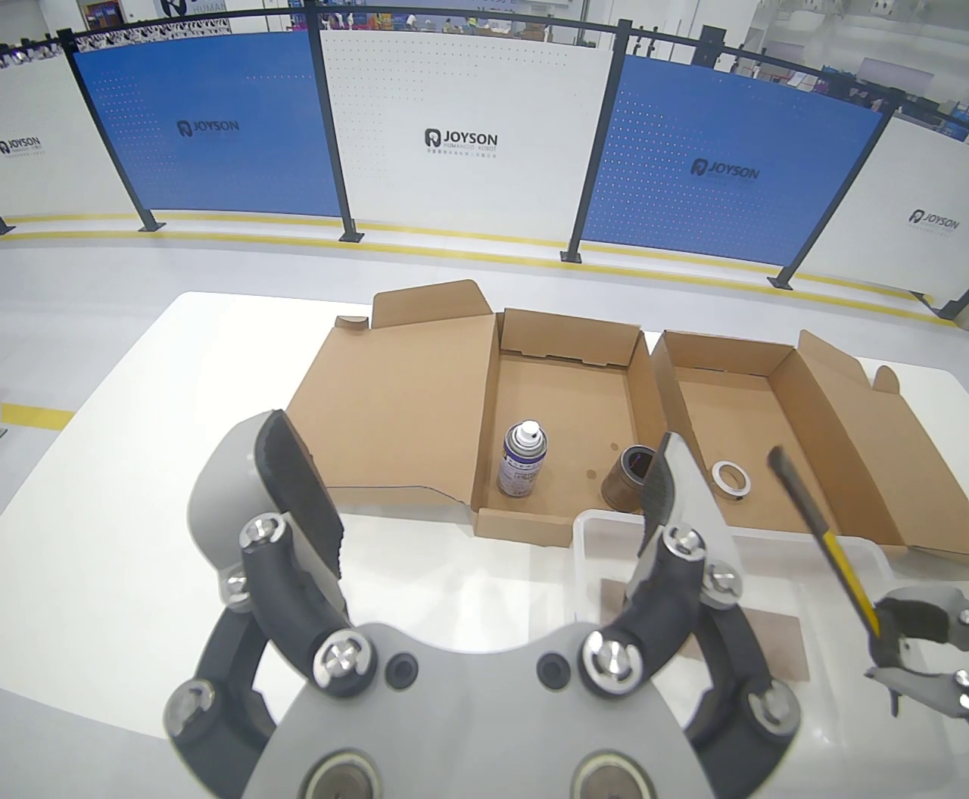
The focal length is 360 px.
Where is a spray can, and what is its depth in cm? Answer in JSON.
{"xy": [526, 445], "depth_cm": 35.0}
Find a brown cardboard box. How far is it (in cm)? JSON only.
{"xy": [405, 406], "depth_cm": 44.9}
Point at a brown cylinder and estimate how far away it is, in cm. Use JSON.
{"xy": [621, 489], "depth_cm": 39.6}
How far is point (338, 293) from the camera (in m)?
2.021
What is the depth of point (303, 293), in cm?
201.3
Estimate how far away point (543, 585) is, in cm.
37.1
